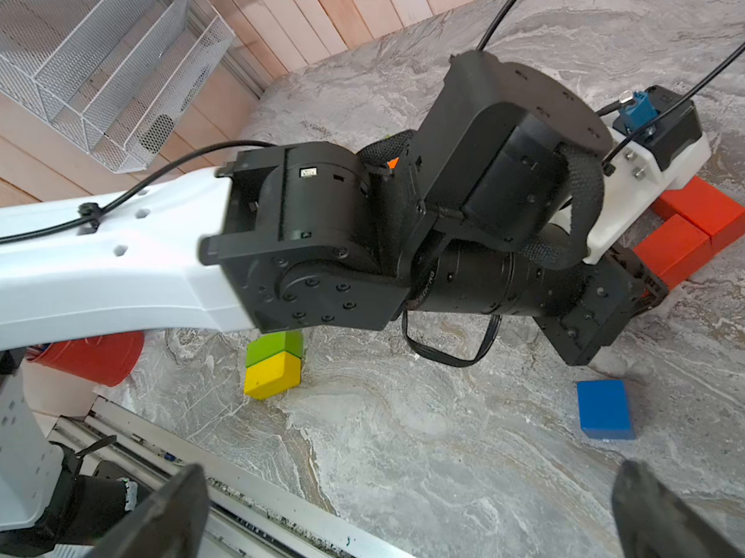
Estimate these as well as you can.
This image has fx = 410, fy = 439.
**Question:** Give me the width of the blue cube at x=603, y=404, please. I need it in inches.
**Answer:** Close to 1.2 in.

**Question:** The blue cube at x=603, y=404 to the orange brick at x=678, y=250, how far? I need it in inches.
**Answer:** Estimated: 4.7 in.

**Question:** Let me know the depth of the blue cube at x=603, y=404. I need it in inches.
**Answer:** It's roughly 11.0 in from the lens.

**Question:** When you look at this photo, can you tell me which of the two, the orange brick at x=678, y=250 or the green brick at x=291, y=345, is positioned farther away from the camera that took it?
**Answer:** My answer is the green brick.

